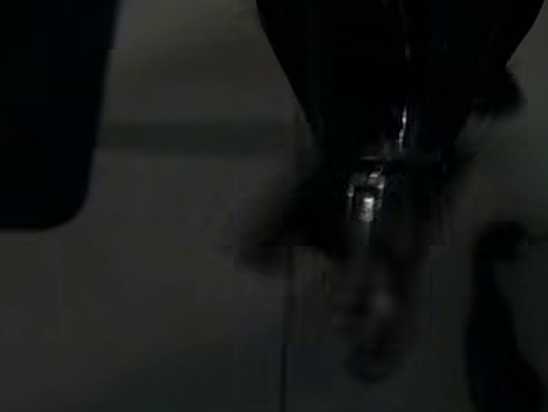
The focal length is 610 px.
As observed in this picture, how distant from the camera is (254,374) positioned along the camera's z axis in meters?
0.575

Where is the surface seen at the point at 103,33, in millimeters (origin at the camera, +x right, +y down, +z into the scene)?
(-195, -198, 729)

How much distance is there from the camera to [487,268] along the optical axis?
54.8 centimetres

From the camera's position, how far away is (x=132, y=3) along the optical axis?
733mm

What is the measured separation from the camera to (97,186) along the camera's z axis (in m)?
0.667

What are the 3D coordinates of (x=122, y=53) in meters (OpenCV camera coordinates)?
(-0.170, -0.172, 0.713)

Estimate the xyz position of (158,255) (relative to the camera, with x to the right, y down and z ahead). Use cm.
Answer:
(-11.5, 5.1, 62.5)

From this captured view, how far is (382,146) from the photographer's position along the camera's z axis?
8.6 centimetres

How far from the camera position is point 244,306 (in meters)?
0.592

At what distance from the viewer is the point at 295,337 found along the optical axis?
579 mm

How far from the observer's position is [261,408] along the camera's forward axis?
1.849 ft

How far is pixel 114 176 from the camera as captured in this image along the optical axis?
0.666 m
